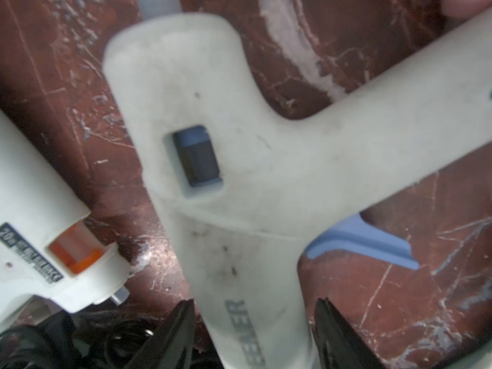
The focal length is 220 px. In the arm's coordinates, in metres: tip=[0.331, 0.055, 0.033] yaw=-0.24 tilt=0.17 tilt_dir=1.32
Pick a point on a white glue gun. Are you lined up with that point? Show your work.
White glue gun: at (250, 185)
Where the gripper would land: (254, 311)
Offset right in the picture ≈ -0.001 m
Offset up in the picture ≈ 0.059 m
Picture right, in the arm's axes = (cos(yaw), sin(yaw)) = (cos(-0.24), sin(-0.24)) = (0.971, -0.238)
Picture up, in the arm's axes = (-sin(yaw), cos(yaw)) = (0.238, 0.971)
Move = offset right * picture right + offset up * picture up = -0.001 * (0.971, -0.238) + 0.059 * (0.238, 0.971) = (0.013, 0.058) m
Goal = tip + move = (0.331, 0.055) + (0.013, 0.058) = (0.344, 0.113) m
Distance to move = sqrt(0.013^2 + 0.058^2) = 0.059 m
Lined up (within 0.02 m)? 0.059 >= 0.02, so no
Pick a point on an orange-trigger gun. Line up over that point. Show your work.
Orange-trigger gun: at (19, 232)
Where the gripper would land: (254, 311)
Offset right in the picture ≈ -0.094 m
Offset up in the picture ≈ 0.036 m
Picture right, in the arm's axes = (cos(yaw), sin(yaw)) = (cos(-0.24), sin(-0.24)) = (0.971, -0.238)
Picture up, in the arm's axes = (-sin(yaw), cos(yaw)) = (0.238, 0.971)
Move = offset right * picture right + offset up * picture up = -0.094 * (0.971, -0.238) + 0.036 * (0.238, 0.971) = (-0.083, 0.057) m
Goal = tip + move = (0.331, 0.055) + (-0.083, 0.057) = (0.248, 0.112) m
Distance to move = sqrt((-0.083)^2 + 0.057^2) = 0.101 m
Lined up to begin with (within 0.02 m)? 0.101 >= 0.02, so no
